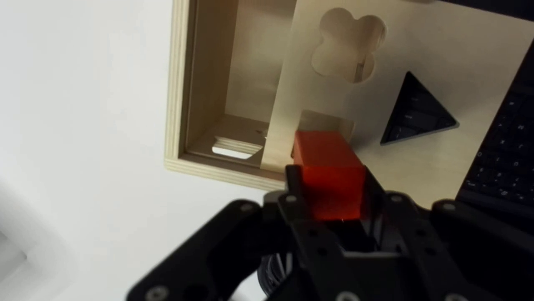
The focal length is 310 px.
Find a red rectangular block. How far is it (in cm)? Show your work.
Position in the image: (331, 184)
Edge pixels: (301, 175), (365, 175)
Span in pixels = 365 - 301 = 64 px
True span ~ 3.1 cm
Distance from the camera = focal length * true span / span in pixels = 310 * 3.1 / 64 = 15.0 cm
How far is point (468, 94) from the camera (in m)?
0.184
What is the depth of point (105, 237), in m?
0.415
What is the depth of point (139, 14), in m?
0.308
